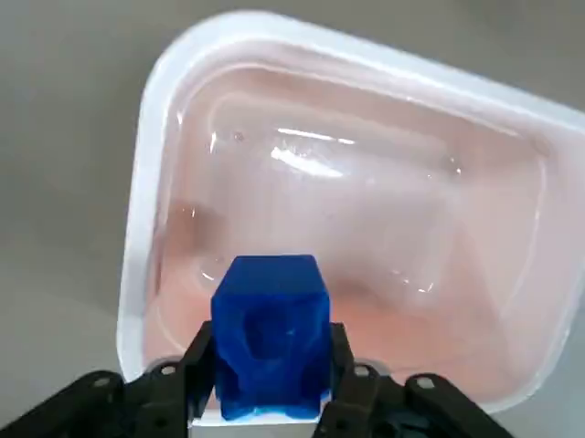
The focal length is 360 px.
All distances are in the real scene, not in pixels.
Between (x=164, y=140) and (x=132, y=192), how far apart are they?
2.9 cm

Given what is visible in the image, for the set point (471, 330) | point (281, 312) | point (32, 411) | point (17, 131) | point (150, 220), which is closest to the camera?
point (32, 411)

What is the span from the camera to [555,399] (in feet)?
1.641

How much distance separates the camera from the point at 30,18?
0.858 ft

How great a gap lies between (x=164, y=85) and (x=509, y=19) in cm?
37.2

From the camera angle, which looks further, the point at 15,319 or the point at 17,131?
the point at 15,319

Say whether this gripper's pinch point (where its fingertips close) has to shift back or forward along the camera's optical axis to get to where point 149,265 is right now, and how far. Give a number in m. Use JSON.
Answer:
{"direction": "forward", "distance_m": 0.020}

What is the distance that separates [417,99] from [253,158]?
0.150 meters

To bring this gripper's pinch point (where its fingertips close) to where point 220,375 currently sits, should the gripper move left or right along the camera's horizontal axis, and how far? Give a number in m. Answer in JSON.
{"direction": "left", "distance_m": 0.018}

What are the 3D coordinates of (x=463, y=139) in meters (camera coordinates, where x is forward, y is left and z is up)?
(0.343, -0.165, 0.083)

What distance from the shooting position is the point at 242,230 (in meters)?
0.330

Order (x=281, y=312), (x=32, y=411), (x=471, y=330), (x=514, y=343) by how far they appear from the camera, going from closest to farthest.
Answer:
(x=32, y=411)
(x=281, y=312)
(x=514, y=343)
(x=471, y=330)

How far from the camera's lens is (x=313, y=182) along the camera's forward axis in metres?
0.336

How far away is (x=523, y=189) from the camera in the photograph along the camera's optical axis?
1.051 ft

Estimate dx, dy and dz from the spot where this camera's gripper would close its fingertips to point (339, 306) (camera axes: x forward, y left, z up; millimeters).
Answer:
(210, -55, -34)

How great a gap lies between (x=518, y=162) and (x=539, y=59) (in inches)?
5.95

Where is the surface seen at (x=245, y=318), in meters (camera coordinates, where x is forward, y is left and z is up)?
(0.133, 0.018, -0.035)

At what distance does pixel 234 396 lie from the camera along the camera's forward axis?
0.412 ft

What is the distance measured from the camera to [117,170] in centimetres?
30.0

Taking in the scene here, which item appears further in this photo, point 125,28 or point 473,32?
point 473,32

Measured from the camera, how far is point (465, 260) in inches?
14.66

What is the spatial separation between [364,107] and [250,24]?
0.181 meters

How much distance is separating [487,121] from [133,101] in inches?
10.83

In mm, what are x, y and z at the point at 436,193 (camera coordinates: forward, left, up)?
(363, -146, 31)

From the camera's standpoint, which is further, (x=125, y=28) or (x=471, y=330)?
(x=471, y=330)

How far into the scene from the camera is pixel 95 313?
0.323 metres

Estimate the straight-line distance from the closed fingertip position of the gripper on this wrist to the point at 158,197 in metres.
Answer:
0.088
